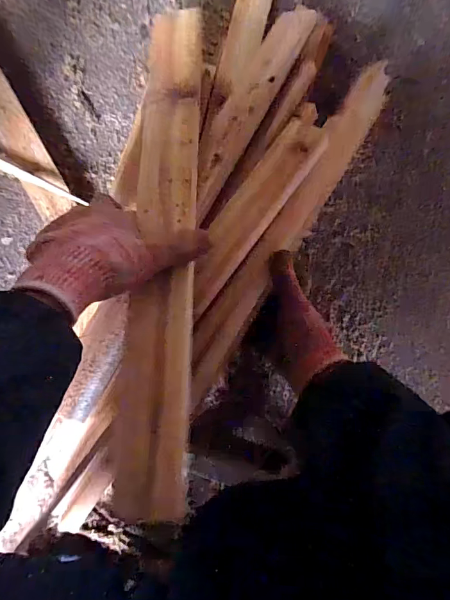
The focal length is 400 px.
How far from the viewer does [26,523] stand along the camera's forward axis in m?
0.337

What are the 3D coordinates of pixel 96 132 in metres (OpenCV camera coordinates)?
(-0.155, -0.202, 0.481)

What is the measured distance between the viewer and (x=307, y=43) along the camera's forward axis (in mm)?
437

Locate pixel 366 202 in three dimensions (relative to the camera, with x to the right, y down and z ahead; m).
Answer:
(0.187, -0.129, 0.524)

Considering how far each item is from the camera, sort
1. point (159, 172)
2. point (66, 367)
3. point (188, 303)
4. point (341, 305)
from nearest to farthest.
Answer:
1. point (66, 367)
2. point (188, 303)
3. point (159, 172)
4. point (341, 305)

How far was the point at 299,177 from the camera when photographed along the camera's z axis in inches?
15.24

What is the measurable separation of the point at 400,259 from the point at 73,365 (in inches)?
17.19

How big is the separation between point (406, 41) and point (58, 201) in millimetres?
503

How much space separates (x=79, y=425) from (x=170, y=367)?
0.359 ft

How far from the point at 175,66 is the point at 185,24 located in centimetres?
5.5

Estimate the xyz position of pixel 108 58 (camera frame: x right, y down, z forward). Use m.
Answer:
(-0.139, -0.290, 0.478)

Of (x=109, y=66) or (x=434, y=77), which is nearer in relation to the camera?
(x=109, y=66)

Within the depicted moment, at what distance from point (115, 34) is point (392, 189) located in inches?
15.66

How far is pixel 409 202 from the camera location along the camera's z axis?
53.4 cm

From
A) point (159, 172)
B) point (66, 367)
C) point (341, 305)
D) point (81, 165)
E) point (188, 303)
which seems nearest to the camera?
point (66, 367)

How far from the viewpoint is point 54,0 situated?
1.538 ft

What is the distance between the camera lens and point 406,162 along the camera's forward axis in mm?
532

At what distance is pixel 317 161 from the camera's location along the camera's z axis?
1.312 feet

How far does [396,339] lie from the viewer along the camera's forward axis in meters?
0.539

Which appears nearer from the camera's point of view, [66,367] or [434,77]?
[66,367]

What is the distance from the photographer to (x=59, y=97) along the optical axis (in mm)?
473

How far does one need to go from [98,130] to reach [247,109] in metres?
0.191
